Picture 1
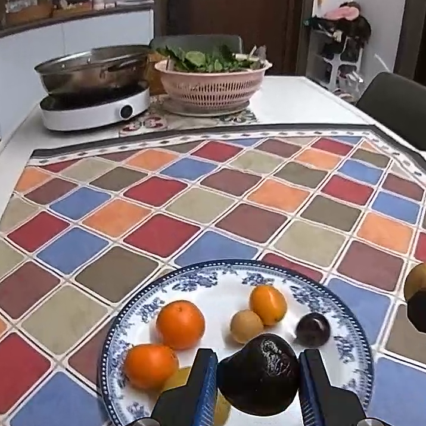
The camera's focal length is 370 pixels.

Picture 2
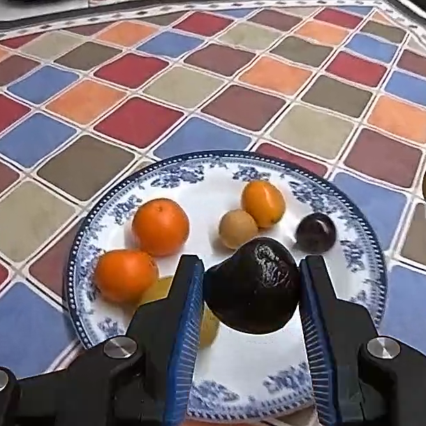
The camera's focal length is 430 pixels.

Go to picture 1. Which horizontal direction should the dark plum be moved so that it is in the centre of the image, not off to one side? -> Left.
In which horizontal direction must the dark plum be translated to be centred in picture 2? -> Left.
